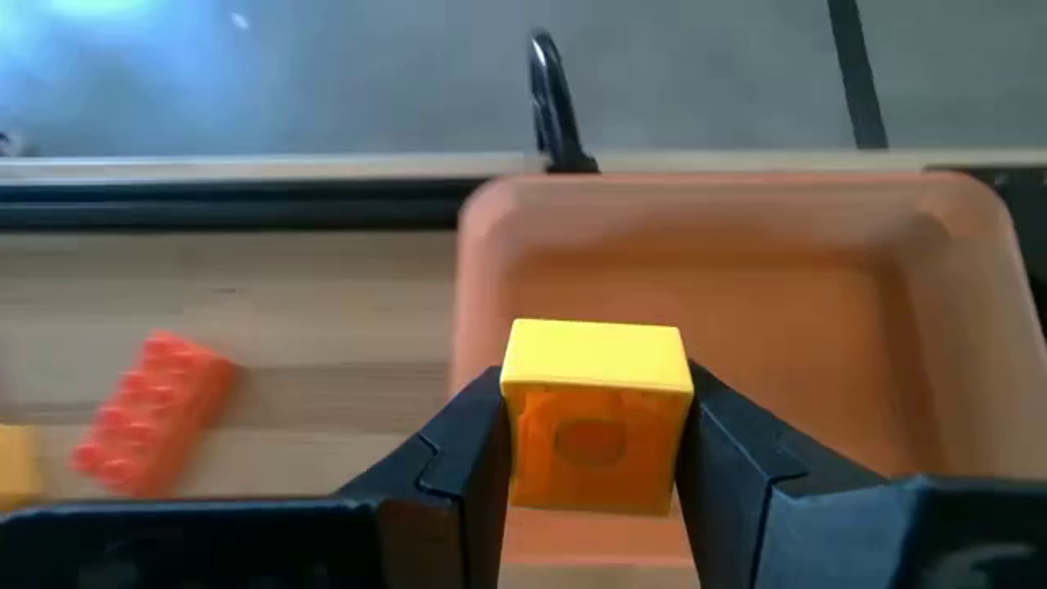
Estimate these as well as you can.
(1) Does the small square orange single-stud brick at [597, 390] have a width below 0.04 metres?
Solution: Yes.
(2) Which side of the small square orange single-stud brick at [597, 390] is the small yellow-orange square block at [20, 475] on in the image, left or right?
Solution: Left.
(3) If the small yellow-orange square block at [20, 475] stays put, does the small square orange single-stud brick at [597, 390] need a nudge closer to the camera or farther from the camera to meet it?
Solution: Farther.
